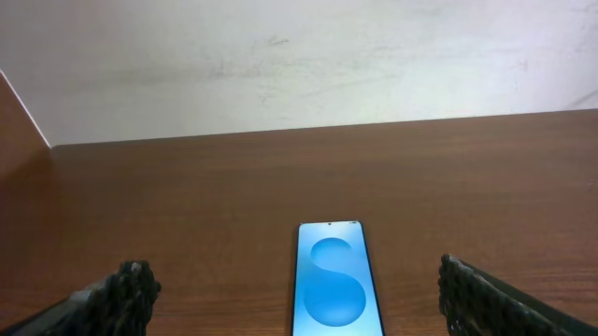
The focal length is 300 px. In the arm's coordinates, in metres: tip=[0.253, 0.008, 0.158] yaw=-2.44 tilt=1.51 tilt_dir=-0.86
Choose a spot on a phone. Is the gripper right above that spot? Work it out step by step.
Phone: at (334, 306)
Spot straight below the gripper: below the image
Gap right in the image ≈ 0.020 m
Gap up in the image ≈ 0.105 m
Image right, in the arm's axes = (cos(yaw), sin(yaw)) = (cos(-2.44), sin(-2.44)) = (-0.764, -0.645)
Image up, in the arm's axes = (-sin(yaw), cos(yaw)) = (0.645, -0.764)
Move = gap right × image right + gap up × image up = 0.020 × (-0.764, -0.645) + 0.105 × (0.645, -0.764) = (0.052, -0.093) m
New position = tip + move = (0.253, 0.008) + (0.052, -0.093) = (0.305, -0.085) m
Length of the move = √(0.052² + (-0.093)²) = 0.107 m
Lined up (within 0.02 m)? 0.107 ≥ 0.02, so no
